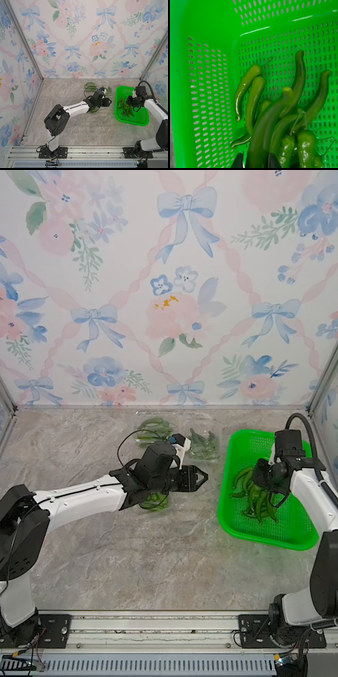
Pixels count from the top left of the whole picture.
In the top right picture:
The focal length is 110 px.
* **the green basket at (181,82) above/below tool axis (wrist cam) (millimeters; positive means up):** +43
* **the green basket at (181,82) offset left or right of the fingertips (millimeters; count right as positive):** -93
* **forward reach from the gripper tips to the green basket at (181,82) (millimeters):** 59
